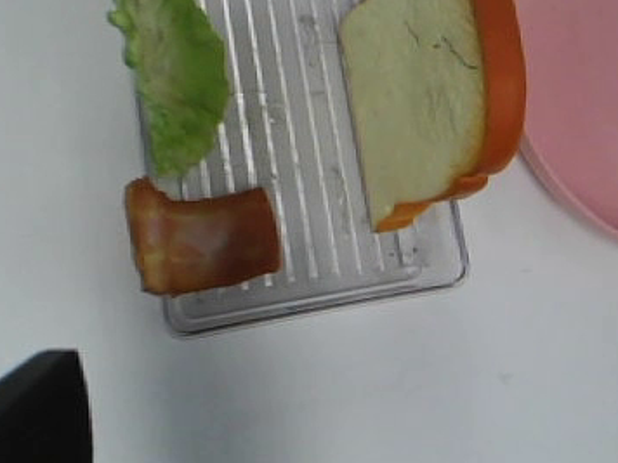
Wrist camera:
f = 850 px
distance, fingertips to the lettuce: 31.0 cm
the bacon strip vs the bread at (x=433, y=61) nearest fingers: the bread
